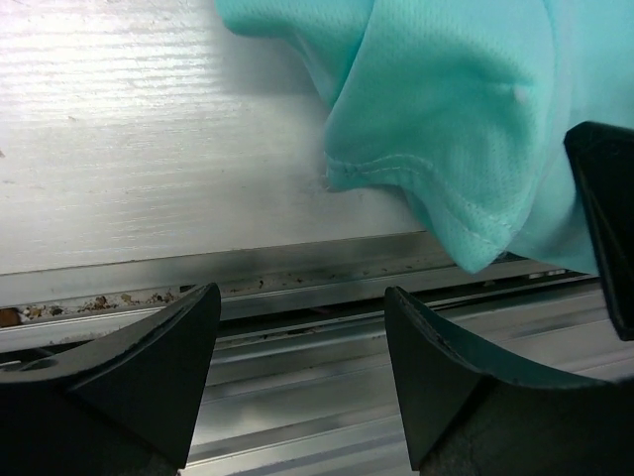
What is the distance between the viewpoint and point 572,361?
21.3cm

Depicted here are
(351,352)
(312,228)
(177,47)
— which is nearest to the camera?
(177,47)

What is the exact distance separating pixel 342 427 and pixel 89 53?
18.2 cm

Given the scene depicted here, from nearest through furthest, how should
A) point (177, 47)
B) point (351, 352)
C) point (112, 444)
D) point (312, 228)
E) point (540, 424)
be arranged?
point (540, 424) < point (112, 444) < point (177, 47) < point (312, 228) < point (351, 352)

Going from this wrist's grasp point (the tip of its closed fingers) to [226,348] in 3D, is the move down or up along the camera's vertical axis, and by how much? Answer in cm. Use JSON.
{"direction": "down", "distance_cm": 2.7}

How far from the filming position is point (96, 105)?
126 mm

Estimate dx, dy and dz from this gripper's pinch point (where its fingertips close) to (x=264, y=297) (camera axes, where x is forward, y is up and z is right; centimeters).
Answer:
(1.2, -0.6, -1.6)

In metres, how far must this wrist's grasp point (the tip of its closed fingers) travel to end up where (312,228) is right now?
0.024

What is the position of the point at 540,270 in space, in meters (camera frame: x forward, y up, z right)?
(0.205, -0.015, 0.119)

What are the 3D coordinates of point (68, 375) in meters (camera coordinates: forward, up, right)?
(0.060, -0.021, -0.038)

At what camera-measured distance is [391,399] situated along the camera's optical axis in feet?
0.620

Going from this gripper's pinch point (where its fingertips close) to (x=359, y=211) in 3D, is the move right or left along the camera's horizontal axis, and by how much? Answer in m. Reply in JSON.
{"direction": "right", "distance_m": 0.023}

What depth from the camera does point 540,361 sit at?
0.207 meters

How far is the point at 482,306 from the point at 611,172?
0.265ft

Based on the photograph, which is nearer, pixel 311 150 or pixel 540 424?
pixel 540 424

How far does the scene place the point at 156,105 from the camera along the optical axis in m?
0.130

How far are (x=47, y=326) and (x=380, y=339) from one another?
0.134 meters

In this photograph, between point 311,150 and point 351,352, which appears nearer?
point 311,150

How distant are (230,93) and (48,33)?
0.056 meters

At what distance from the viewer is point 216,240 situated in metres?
0.146

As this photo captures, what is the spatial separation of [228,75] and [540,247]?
153 mm

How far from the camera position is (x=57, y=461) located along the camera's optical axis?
61 millimetres

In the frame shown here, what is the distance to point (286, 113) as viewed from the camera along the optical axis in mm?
141

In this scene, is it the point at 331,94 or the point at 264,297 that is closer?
the point at 331,94

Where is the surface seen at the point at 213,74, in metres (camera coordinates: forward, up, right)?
(0.132, 0.057, -0.035)

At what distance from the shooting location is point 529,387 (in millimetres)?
47

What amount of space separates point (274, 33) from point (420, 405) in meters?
0.101
